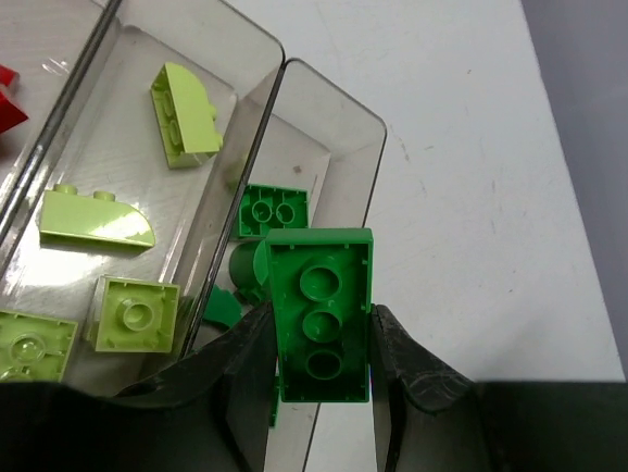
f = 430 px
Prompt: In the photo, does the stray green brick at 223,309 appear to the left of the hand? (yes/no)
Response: yes

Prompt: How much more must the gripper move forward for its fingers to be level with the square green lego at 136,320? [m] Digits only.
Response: 0.020

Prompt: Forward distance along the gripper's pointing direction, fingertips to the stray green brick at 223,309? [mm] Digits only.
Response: 52

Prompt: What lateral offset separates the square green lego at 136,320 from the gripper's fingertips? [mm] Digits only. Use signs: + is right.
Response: -87

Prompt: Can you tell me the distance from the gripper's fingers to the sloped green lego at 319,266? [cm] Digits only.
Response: 2.8

